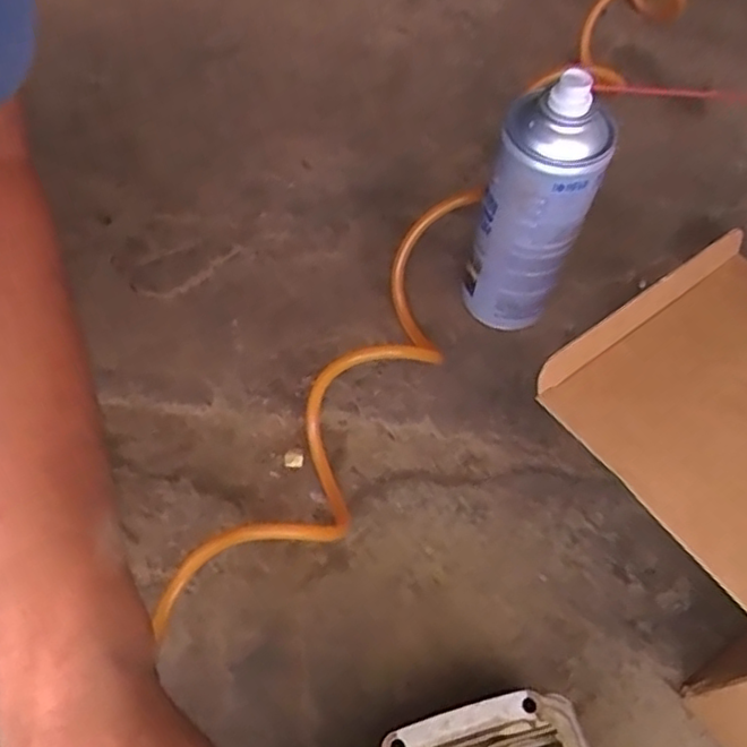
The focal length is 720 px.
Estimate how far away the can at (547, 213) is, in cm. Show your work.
Edge pixels: (586, 71), (481, 323)
Physical size ≈ 17.0 cm
Size in pixels = √((586 − 481)² + (323 − 71)²) = 273 px
Depth = focal length × physical size ÷ size in pixels = 720 × 17.0 ÷ 273 = 44.8 cm
